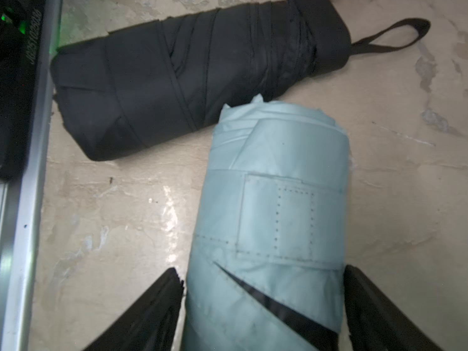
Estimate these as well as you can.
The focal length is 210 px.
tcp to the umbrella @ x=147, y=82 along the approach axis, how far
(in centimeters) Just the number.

4

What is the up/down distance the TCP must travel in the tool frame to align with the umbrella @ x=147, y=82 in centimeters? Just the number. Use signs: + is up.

7

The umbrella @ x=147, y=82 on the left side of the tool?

Yes

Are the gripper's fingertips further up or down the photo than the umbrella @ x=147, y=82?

Down

